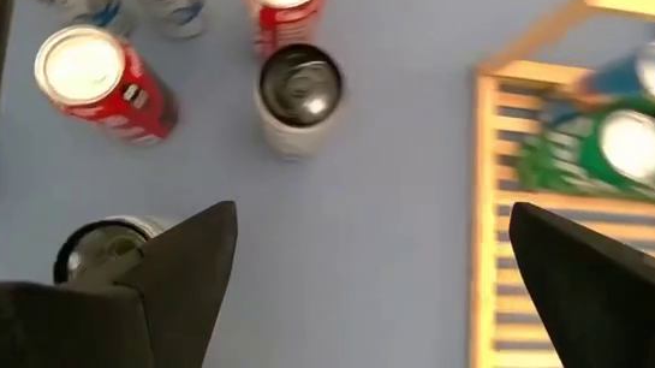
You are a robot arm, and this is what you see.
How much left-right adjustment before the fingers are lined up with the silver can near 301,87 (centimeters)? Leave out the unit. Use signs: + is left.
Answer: 3.5
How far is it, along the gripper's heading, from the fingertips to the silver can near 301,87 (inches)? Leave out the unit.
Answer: 5.7
